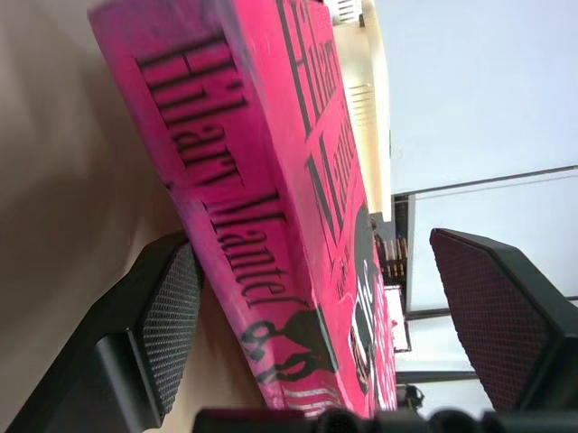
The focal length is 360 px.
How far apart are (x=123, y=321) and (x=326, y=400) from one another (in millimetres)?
66

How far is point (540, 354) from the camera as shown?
0.07m

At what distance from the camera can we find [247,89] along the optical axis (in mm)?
66

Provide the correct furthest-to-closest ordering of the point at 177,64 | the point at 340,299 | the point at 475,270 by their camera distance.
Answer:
the point at 340,299, the point at 475,270, the point at 177,64

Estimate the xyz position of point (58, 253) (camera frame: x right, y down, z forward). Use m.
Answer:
(-0.052, 0.008, 0.080)

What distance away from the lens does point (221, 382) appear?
0.456ft

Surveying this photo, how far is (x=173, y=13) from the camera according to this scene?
6.0 centimetres

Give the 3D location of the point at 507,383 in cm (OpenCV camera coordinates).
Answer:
(4.6, 3.5, 7.4)

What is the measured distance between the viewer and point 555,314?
6.4cm

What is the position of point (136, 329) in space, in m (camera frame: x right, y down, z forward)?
(-0.027, 0.020, 0.064)

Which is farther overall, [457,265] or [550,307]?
[457,265]

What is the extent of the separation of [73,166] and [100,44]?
37 millimetres

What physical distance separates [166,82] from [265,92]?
1.9 cm

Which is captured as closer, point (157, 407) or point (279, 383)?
point (157, 407)

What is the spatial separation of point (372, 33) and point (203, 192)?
0.27 metres

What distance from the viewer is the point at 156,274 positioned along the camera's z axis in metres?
0.08

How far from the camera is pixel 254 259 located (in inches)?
3.26

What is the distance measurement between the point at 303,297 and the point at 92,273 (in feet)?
0.17

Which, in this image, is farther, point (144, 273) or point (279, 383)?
point (279, 383)

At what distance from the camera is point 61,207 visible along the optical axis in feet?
0.27

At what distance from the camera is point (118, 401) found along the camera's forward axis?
0.06 m

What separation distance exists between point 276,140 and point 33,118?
5.7 centimetres

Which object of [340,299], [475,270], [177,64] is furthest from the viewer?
[340,299]
